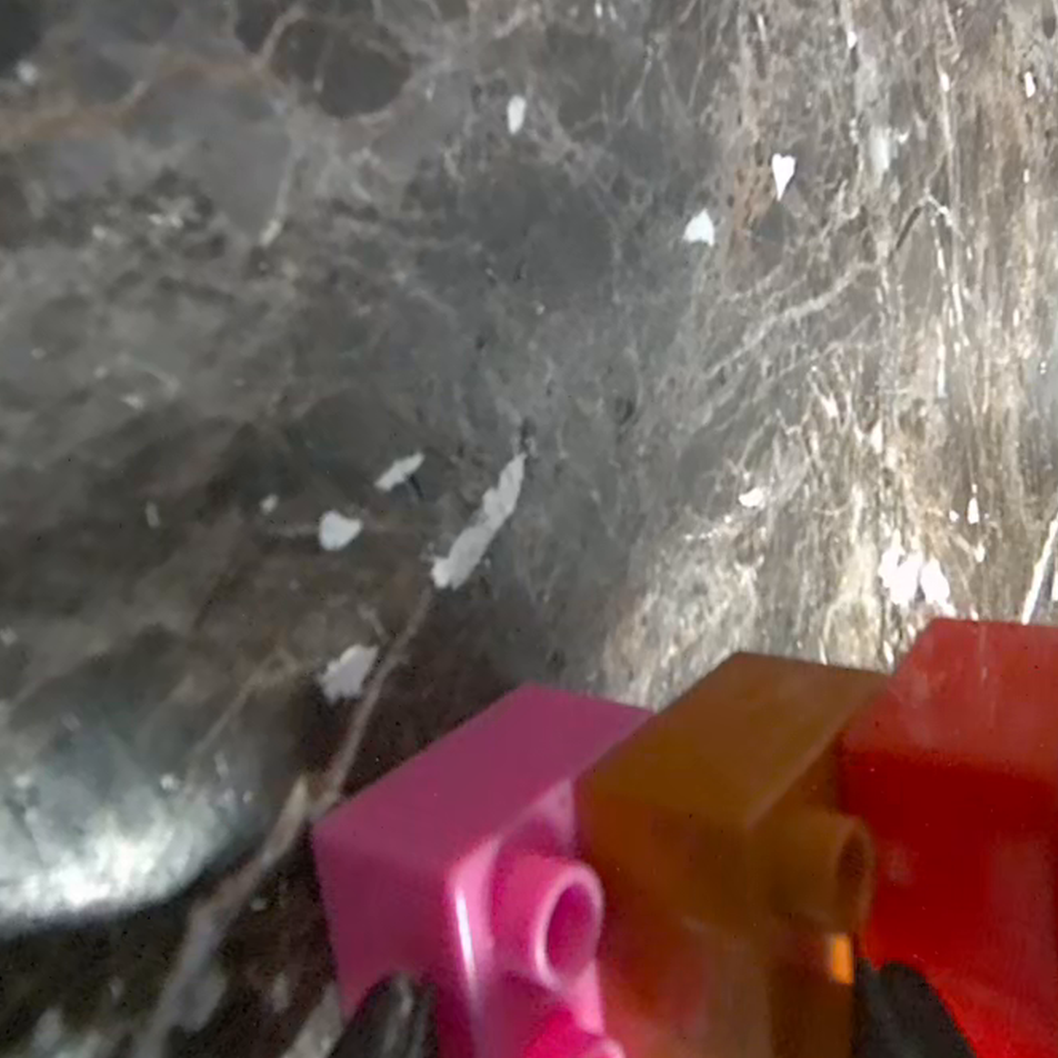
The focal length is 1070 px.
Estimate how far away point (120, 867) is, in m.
0.09
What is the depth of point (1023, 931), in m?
0.10
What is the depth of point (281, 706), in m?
0.10
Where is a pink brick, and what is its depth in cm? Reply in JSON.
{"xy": [458, 883], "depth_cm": 9.1}
